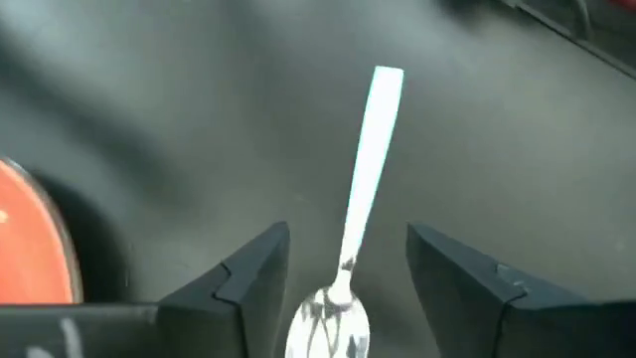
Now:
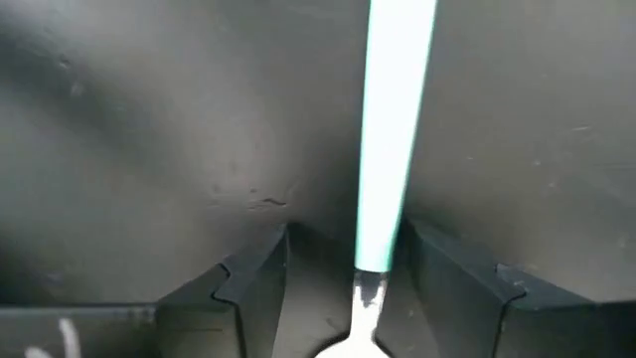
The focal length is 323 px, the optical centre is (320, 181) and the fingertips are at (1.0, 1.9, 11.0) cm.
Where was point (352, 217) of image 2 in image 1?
[344, 212]
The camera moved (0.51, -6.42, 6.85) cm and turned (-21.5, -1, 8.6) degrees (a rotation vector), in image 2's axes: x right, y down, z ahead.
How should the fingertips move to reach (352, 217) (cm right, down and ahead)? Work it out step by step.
In image 1: (344, 212)
Lens distortion: small
Without the rotation = (344, 212) rotated by (21.5, 1, -8.6) degrees = (346, 84)
Parallax in y = 84 - 217 = -133 px
Pixels from centre = 84 - 181 = -97 px
Depth = (focal length · move down - pixels from centre · move ahead) / parallax = (323 · (-6.42) - (-97) · 6.85) / (-133) = (-2073.66 - (-664.45)) / (-133) = -1409.21 / (-133) = 10.6 cm
Right of the camera = (x - centre x) · depth / focal length = (352 - 320) · 10.6 / 323 = 1.1 cm
Down from the camera = (y - centre y) · depth / focal length = (217 - 181) · 10.6 / 323 = 1.2 cm
From the fingertips = (right, down, depth) - fingertips = (1.1, 1.2, 10.6) - (1.0, 1.9, 11.0) = (0.1, -0.7, -0.4) cm
Would closing now pinch that exact spot? yes
